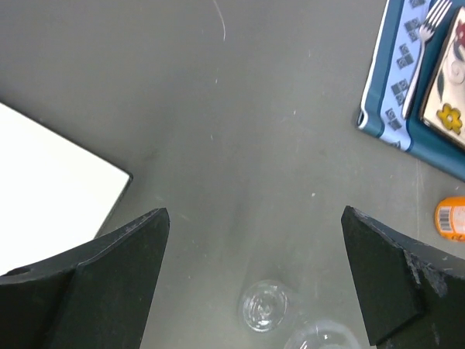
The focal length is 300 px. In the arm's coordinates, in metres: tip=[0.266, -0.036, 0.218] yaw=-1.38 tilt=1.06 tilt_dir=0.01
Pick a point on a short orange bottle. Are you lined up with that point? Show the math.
Short orange bottle: at (463, 218)
Going straight down, the gripper lands at: (200, 219)
Gap right in the picture ≈ 0.326 m
Gap up in the picture ≈ 0.001 m
Picture right, in the arm's axes = (cos(yaw), sin(yaw)) = (cos(-1.38), sin(-1.38)) = (0.190, -0.982)
Picture up, in the arm's axes = (-sin(yaw), cos(yaw)) = (0.982, 0.190)
Move = gap right × picture right + gap up × picture up = 0.326 × (0.190, -0.982) + 0.001 × (0.982, 0.190) = (0.063, -0.320) m
Goal = tip + move = (0.266, -0.036) + (0.063, -0.320) = (0.329, -0.356) m
Distance to move = √(0.063² + (-0.320)²) = 0.326 m
Lined up (within 0.02 m)? 0.326 ≥ 0.02, so no
